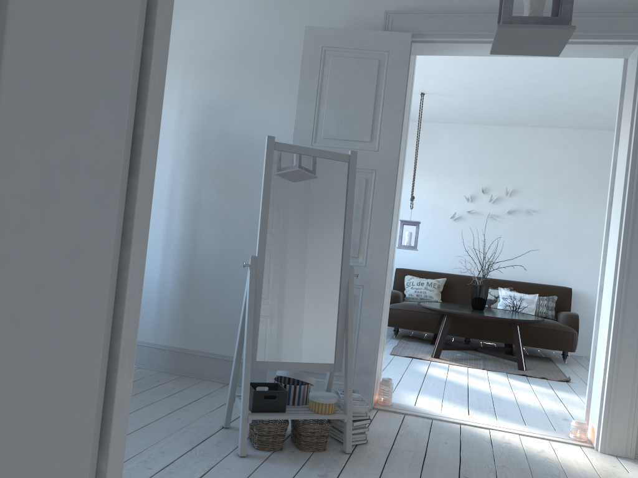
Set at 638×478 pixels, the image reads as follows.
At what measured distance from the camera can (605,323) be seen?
3.20 metres

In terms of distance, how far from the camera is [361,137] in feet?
11.2

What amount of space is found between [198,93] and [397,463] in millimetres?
2726

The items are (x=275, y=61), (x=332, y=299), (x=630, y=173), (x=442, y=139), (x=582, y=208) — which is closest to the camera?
(x=332, y=299)

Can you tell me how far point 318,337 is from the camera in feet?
9.05

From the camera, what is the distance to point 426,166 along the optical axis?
24.2 ft

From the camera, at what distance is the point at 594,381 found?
3321mm

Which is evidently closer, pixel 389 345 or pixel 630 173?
pixel 630 173

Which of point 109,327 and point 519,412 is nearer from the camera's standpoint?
point 109,327

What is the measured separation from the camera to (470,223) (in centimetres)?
720

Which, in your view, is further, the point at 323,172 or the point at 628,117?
the point at 628,117

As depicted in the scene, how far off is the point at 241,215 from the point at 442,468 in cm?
203

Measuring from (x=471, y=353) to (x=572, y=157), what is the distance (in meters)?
2.86

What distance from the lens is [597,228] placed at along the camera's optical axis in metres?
6.81

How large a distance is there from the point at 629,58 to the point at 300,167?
2.15m

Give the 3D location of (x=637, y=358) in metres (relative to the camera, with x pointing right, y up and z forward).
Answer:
(1.76, -0.61, 3.06)

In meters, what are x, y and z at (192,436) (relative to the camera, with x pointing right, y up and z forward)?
(-0.61, -0.90, 2.65)

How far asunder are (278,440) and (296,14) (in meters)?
2.69

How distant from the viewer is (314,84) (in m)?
3.45

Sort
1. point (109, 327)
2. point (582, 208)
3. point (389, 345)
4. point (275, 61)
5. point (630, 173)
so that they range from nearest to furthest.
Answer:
point (109, 327), point (630, 173), point (275, 61), point (389, 345), point (582, 208)

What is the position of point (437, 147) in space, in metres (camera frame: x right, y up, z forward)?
(1.58, 1.35, 7.33)

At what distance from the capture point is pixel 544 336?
19.7 ft

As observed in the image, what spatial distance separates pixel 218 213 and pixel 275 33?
4.17 ft
